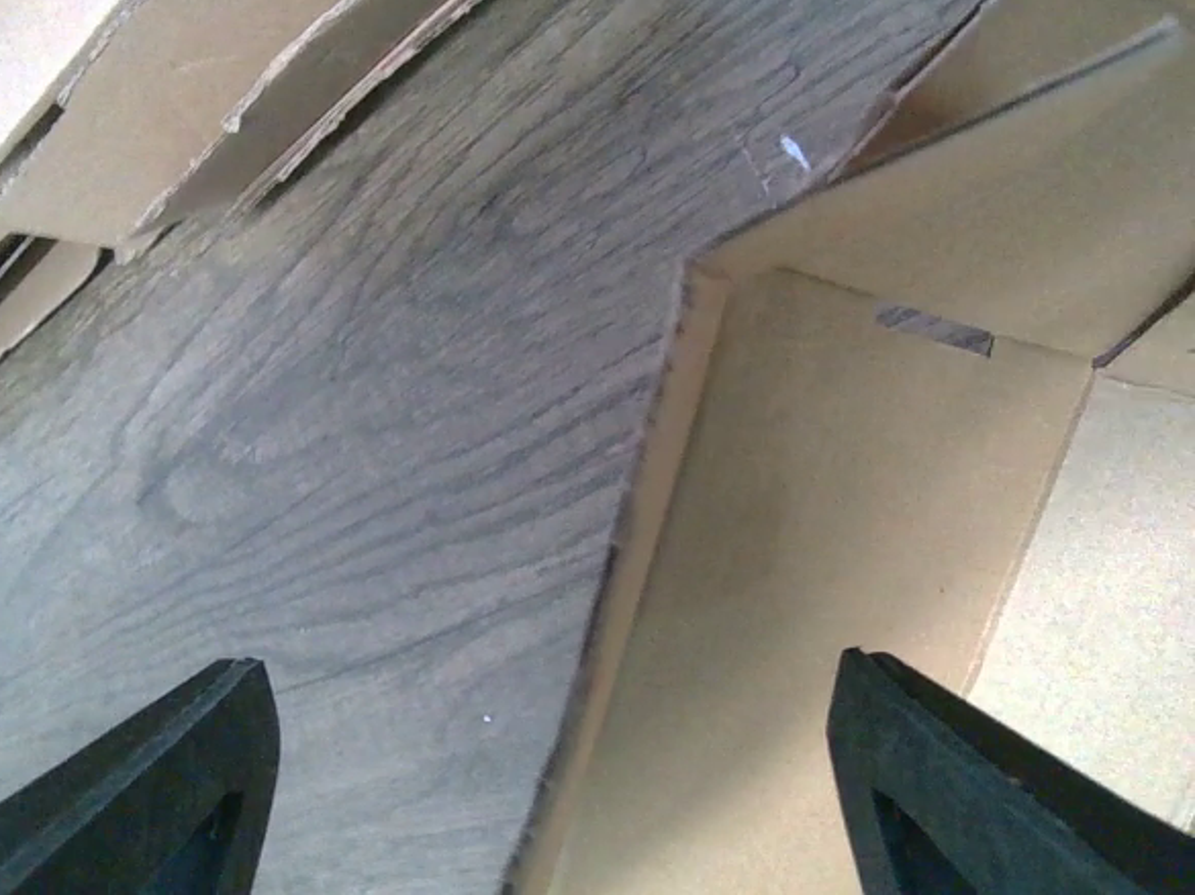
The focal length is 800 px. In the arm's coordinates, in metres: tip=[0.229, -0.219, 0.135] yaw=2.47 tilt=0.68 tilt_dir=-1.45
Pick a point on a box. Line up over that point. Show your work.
Box: at (961, 505)
Going straight down, the gripper lands at: (801, 555)
Gap right in the image ≈ 0.039 m
Gap up in the image ≈ 0.018 m
Image right, in the arm's axes = (cos(yaw), sin(yaw)) = (cos(2.47), sin(2.47)) = (-0.783, 0.622)
Image up, in the arm's axes = (-sin(yaw), cos(yaw)) = (-0.622, -0.783)
Move = gap right · image right + gap up · image up = 0.039 · (-0.783, 0.622) + 0.018 · (-0.622, -0.783) = (-0.042, 0.010) m
New position = tip + move = (0.229, -0.219) + (-0.042, 0.010) = (0.187, -0.209) m
Distance to move = √((-0.042)² + 0.010²) = 0.043 m
Lined up before moving (within 0.02 m)? 0.043 ≥ 0.02, so no
